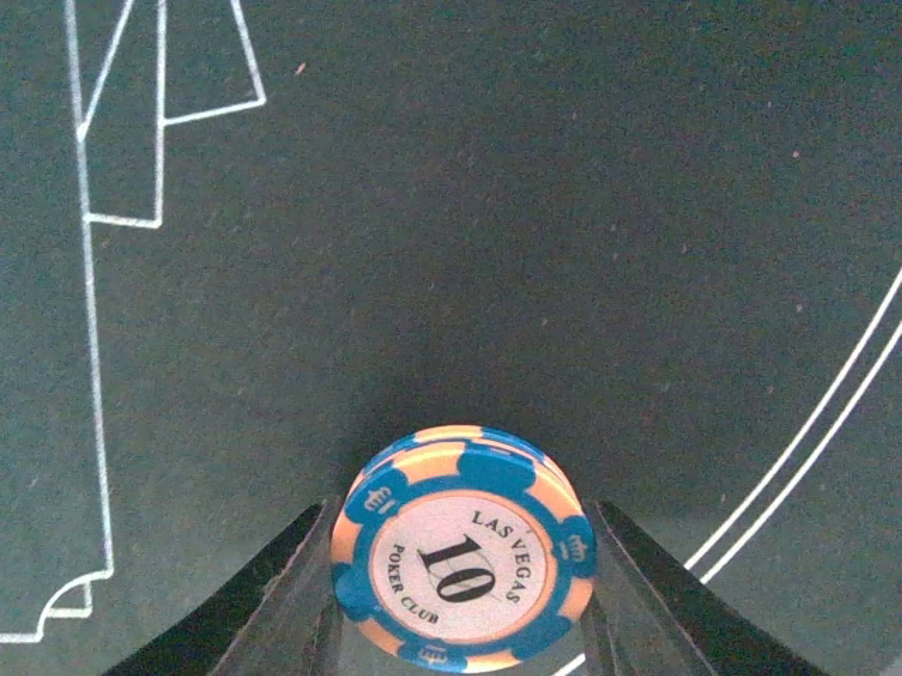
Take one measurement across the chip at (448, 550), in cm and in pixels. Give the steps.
Physical span: about 3.4 cm
Edges: (331, 550), (595, 550)
Span in the image = 595 - 331 = 264 px
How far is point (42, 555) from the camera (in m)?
0.100
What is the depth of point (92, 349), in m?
0.093
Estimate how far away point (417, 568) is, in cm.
8.1
